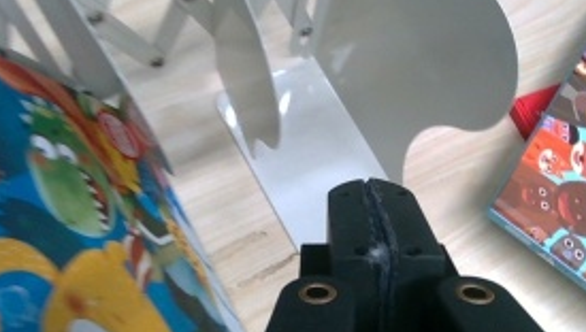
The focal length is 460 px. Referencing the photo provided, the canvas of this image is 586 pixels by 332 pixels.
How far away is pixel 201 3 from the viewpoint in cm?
26.1

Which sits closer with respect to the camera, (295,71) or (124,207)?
(124,207)

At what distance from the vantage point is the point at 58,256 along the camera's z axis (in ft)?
0.574

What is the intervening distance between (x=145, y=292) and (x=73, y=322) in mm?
49

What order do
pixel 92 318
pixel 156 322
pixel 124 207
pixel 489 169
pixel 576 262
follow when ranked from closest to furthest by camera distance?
pixel 92 318, pixel 156 322, pixel 124 207, pixel 576 262, pixel 489 169

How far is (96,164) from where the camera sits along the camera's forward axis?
0.240 m

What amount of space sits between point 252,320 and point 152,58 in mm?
176

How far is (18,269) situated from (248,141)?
19.4 centimetres

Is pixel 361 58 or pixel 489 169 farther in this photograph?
pixel 489 169

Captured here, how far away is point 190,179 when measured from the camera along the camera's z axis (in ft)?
1.047

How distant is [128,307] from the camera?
0.193 m

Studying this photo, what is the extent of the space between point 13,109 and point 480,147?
1.003ft

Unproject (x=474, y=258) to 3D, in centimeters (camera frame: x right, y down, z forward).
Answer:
(13.0, 6.7, 32.1)

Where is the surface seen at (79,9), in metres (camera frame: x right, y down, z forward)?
(-0.094, -0.069, 0.214)

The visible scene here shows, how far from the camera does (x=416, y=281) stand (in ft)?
0.260

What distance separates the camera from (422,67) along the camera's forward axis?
0.245 m

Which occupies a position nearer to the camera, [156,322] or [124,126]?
[156,322]

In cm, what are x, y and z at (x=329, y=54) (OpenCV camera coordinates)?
(2.7, -8.1, 33.8)

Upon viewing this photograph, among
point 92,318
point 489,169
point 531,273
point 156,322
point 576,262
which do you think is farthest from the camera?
point 489,169

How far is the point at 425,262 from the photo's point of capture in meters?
0.079

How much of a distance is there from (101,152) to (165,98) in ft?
0.319

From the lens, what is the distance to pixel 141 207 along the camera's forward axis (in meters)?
0.256

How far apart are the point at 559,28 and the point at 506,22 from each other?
28.6cm
